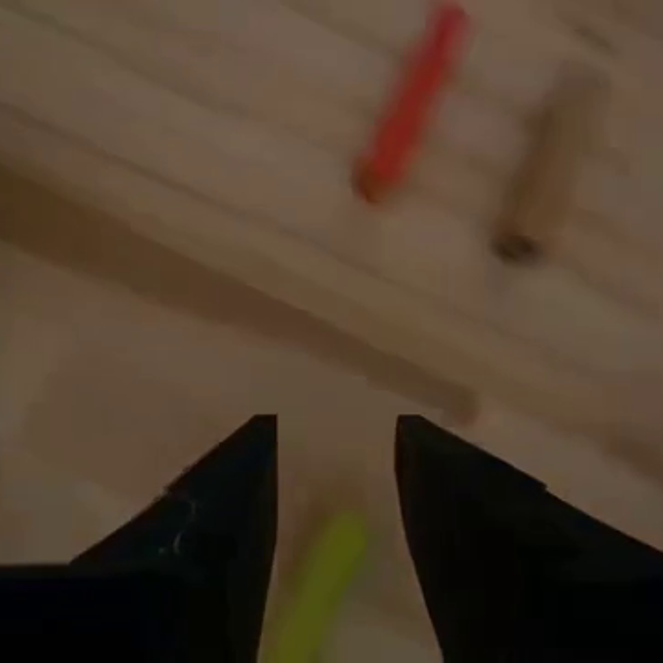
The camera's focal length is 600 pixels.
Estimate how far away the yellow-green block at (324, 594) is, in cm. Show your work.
Real span ≈ 1.8 cm
Edges: (294, 582), (342, 602)
Span in pixels = √((342 - 294)² + (602 - 582)²) = 52 px
Depth = focal length × real span / span in pixels = 600 × 1.8 / 52 = 20.8 cm
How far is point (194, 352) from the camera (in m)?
0.226
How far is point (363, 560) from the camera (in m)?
0.217
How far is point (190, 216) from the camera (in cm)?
23.4
